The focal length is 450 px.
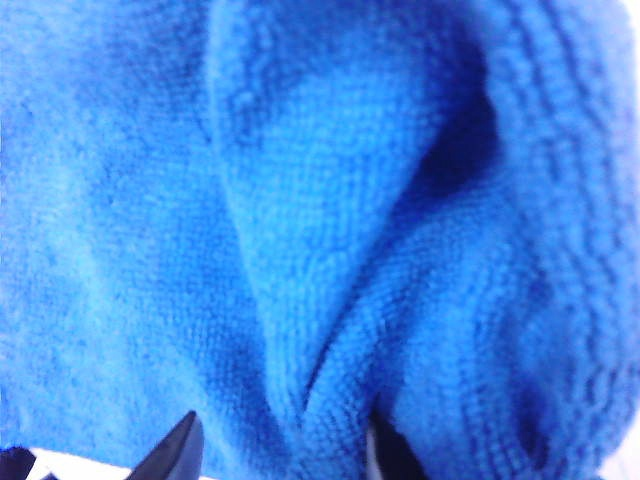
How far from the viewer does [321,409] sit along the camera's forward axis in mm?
100

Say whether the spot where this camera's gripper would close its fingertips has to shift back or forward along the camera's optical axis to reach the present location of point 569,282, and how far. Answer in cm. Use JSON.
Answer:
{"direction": "back", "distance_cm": 2.3}

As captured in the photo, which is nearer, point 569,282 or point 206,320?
point 569,282

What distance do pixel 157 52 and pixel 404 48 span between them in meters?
0.056

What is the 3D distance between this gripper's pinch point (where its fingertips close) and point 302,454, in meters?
0.020

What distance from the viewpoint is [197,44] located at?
9.5 cm

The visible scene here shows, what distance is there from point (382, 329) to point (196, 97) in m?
0.065

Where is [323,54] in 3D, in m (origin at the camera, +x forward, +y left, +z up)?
(0.080, 0.000, 0.032)

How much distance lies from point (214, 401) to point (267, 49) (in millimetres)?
86

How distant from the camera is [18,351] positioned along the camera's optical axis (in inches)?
5.44

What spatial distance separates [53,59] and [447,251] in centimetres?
10.1

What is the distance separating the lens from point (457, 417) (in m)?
0.089

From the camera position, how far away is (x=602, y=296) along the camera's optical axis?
7.1 centimetres

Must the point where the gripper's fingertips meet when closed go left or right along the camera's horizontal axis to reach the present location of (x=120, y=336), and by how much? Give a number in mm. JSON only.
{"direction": "left", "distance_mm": 48}

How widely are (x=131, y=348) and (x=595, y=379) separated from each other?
0.110 meters

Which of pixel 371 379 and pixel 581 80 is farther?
pixel 371 379

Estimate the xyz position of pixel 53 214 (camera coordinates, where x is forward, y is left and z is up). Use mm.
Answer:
(124, 74, 7)

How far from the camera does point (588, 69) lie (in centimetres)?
6.3

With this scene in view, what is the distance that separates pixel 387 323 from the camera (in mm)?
94

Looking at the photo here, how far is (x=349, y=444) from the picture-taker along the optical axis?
0.102 m

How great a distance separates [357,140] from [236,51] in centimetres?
2.7

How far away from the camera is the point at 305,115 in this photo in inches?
3.26

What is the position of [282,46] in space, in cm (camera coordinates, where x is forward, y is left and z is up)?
(8.1, 0.8, 3.4)

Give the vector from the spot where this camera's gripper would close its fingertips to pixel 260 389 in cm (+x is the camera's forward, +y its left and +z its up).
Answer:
(2.0, 0.8, -0.1)

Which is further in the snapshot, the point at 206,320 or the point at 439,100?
the point at 206,320
